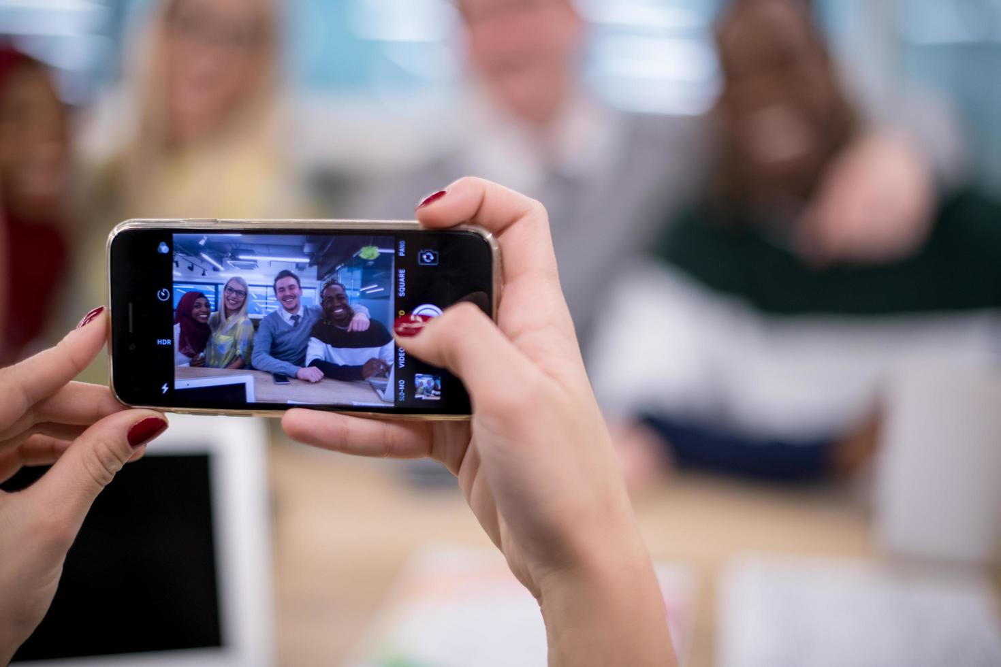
grip width for the gold phone frame near (x=291, y=224) (m): 0.07
grip width for the smartphone near (x=289, y=312) (m): 0.07
the smartphone near (x=289, y=312) long side (m): 0.14
the gold phone frame near (x=291, y=224) size along longest axis (m): 0.14
